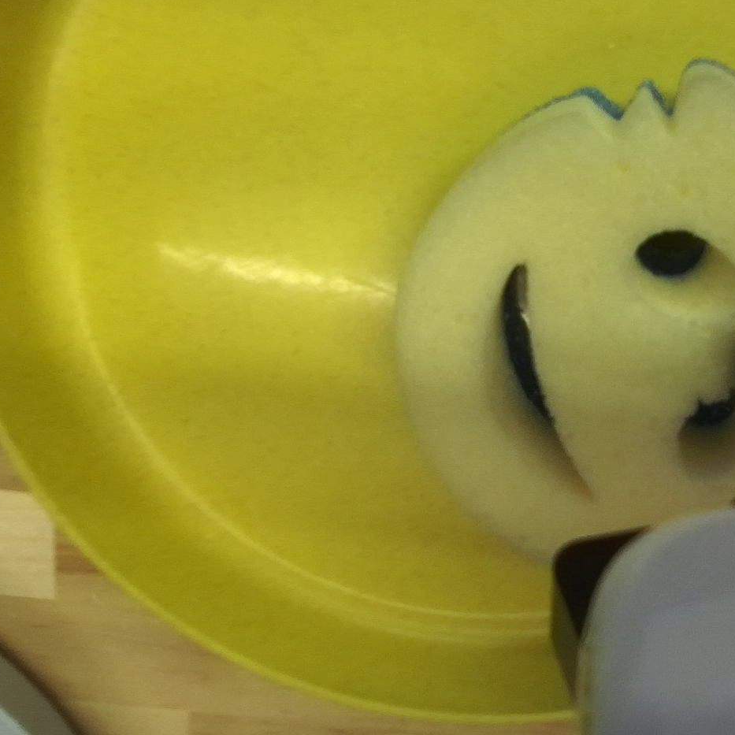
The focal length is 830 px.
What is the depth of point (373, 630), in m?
0.21
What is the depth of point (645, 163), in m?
0.15
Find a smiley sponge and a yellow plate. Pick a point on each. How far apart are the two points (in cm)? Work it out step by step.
Smiley sponge: pixel (610, 234), depth ≈ 15.5 cm
Yellow plate: pixel (242, 57), depth ≈ 18.6 cm
Offset in the image plane ≈ 8.8 cm
Depth offset = 18.6 - 15.5 = 3.1 cm
Distance = sqrt(offset in the image plane^2 + depth offset^2) = sqrt(8.8^2 + 3.1^2) = 9.3 cm
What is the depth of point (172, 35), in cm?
18.4
